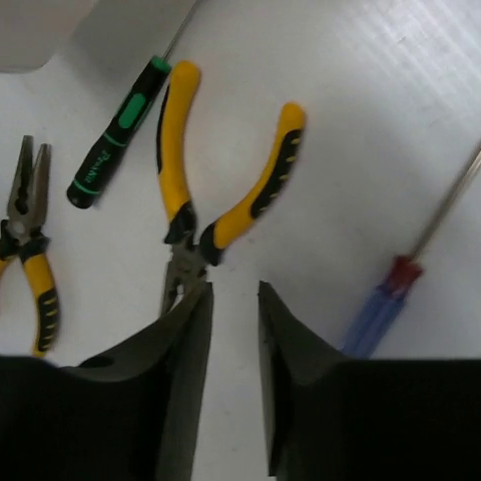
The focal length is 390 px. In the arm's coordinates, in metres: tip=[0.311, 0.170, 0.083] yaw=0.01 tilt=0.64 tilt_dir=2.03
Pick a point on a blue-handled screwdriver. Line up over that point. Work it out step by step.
Blue-handled screwdriver: pixel (402, 285)
Where the gripper would land: (280, 237)
Error right in the image ≈ 0.064 m
Error up in the image ≈ -0.016 m
Image right, in the arm's axes = (cos(yaw), sin(yaw)) = (cos(0.01), sin(0.01)) = (1.000, 0.010)
Image up, in the arm's axes = (-sin(yaw), cos(yaw)) = (-0.010, 1.000)
Move = error right * image right + error up * image up = 0.064 * (1.000, 0.010) + (-0.016) * (-0.010, 1.000) = (0.064, -0.015) m
Target = tip + move = (0.311, 0.170) + (0.064, -0.015) = (0.375, 0.155) m
Length of the move = sqrt(0.064^2 + (-0.015)^2) = 0.066 m
Lined up before moving (within 0.02 m)? 0.066 >= 0.02, so no
